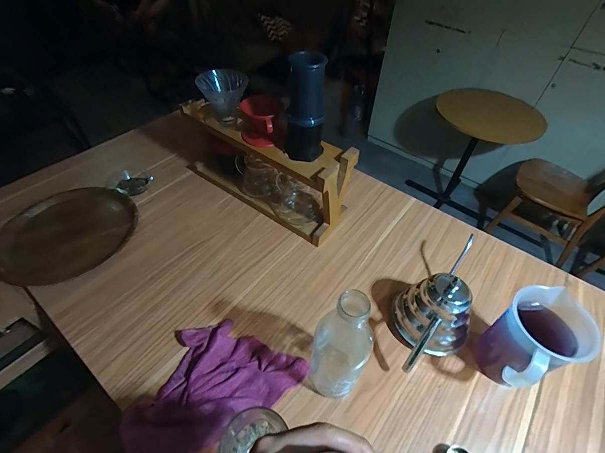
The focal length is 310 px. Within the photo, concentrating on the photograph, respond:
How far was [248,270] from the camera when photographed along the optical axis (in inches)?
27.95

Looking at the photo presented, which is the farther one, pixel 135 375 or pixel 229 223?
pixel 229 223

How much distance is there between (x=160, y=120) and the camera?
1.066 meters

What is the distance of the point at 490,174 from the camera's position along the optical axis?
7.854 feet

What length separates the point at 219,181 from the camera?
2.974ft

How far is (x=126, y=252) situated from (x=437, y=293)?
0.672m

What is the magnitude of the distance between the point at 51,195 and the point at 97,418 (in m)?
0.665

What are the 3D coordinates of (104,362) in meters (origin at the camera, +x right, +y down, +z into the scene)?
(-0.356, 0.244, 0.560)

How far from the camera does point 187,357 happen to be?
56.7 cm

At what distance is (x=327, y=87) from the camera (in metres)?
1.603

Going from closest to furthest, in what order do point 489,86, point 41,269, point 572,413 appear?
point 572,413 < point 41,269 < point 489,86

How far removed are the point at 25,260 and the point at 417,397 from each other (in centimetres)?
84.1

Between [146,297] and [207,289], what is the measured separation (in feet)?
0.407

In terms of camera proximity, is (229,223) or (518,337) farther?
(229,223)

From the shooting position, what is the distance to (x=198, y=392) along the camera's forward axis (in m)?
0.523

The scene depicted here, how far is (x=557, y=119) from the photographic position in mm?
1946

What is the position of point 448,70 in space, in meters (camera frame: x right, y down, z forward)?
(1.010, -1.076, 2.155)

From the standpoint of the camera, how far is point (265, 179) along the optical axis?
0.816 m

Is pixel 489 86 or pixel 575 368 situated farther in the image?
pixel 489 86

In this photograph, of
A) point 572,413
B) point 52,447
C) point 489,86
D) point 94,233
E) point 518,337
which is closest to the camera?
point 518,337

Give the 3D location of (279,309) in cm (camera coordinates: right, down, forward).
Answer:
(-4.7, 17.3, 64.6)

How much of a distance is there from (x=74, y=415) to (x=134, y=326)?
55.8 cm

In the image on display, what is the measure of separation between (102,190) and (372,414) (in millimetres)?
832
